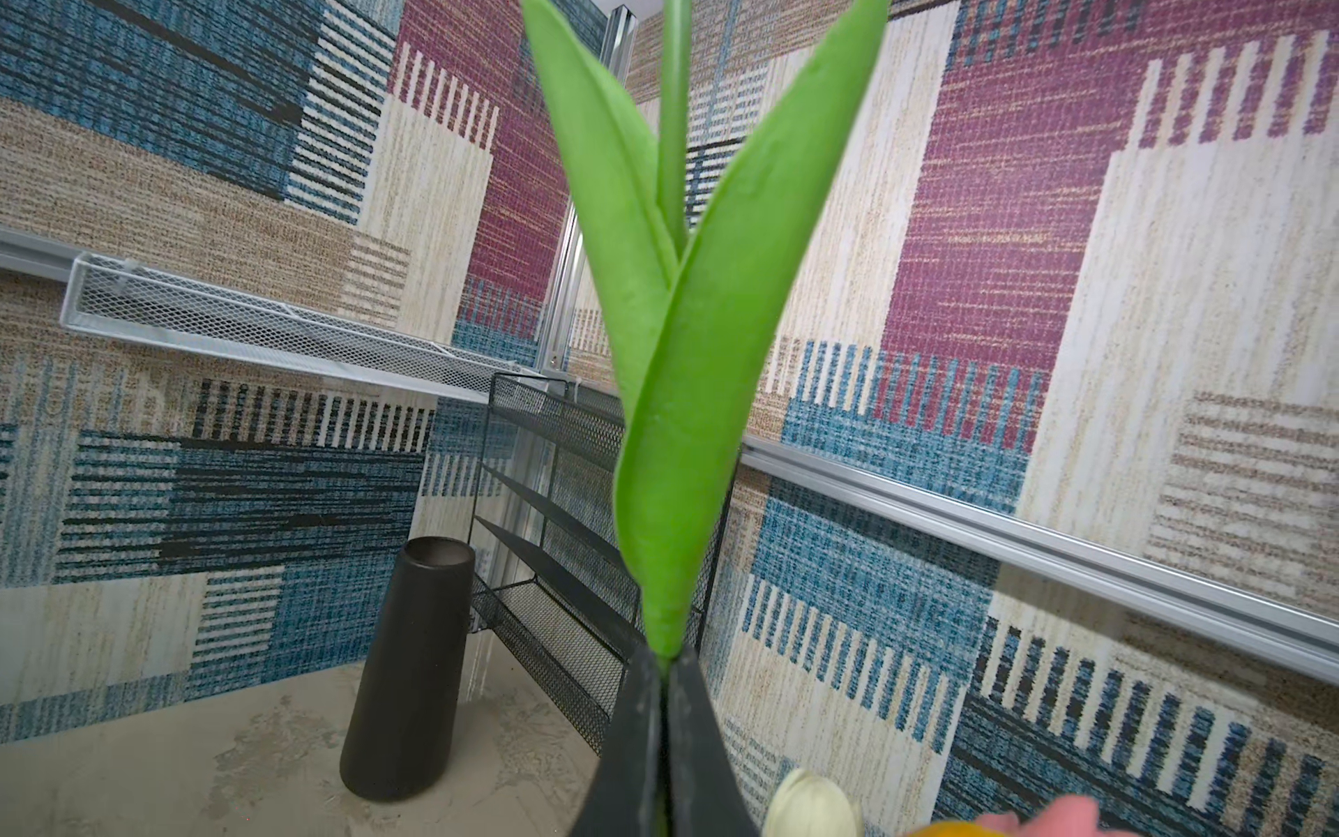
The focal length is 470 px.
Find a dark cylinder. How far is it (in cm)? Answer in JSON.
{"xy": [397, 745], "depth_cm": 43.4}
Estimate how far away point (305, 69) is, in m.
0.502
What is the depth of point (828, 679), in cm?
46.6
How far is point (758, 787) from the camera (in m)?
0.492
